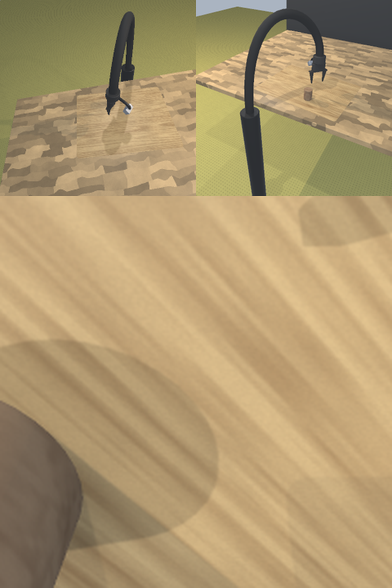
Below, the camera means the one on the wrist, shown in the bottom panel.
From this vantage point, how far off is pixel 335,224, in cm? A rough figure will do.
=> Pixel 335,224 sits about 14 cm away.
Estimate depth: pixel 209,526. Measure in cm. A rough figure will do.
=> Approximately 18 cm.
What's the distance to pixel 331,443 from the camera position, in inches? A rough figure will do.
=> Depth: 7 in.
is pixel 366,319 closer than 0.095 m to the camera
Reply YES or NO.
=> NO
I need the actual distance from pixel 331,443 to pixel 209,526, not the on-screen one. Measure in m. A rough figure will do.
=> Around 0.03 m, point to point.
